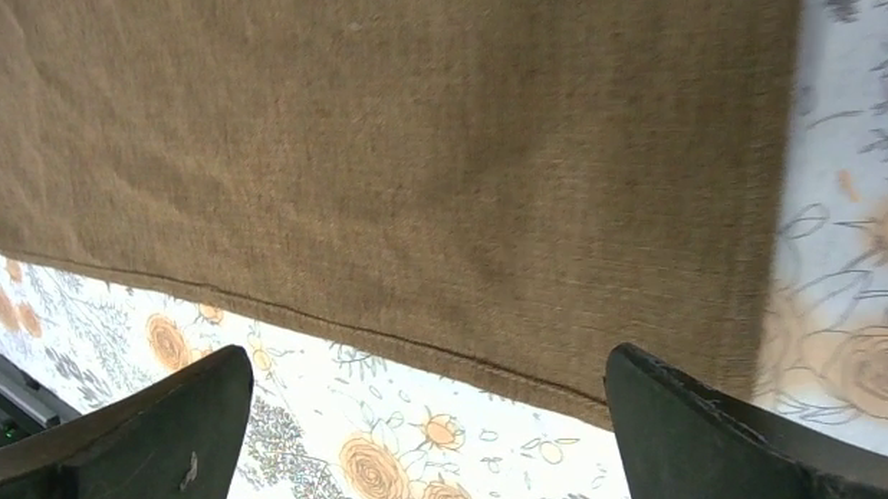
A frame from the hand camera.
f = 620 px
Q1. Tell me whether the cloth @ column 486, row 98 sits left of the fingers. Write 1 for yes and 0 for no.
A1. 0

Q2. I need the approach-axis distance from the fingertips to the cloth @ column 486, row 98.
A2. 8.2 centimetres from the fingertips.

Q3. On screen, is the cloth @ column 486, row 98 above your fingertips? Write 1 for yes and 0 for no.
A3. 1.

